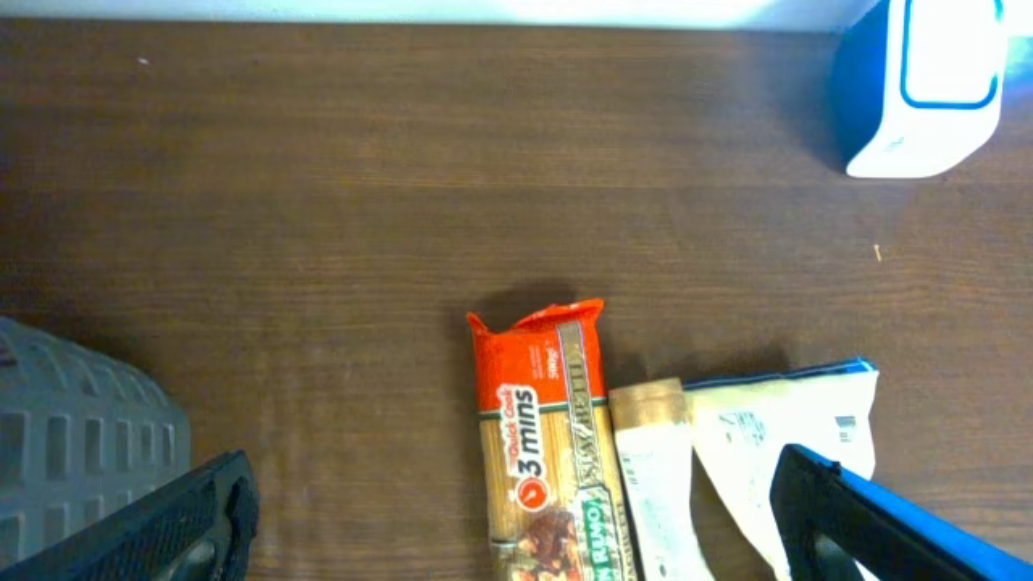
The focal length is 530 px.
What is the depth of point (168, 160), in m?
0.39
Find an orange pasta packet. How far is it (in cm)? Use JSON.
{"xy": [557, 517], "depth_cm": 31.2}
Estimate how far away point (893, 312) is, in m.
0.40
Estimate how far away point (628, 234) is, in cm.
40.1
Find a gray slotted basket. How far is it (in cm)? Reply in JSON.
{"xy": [94, 428], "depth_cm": 23.7}
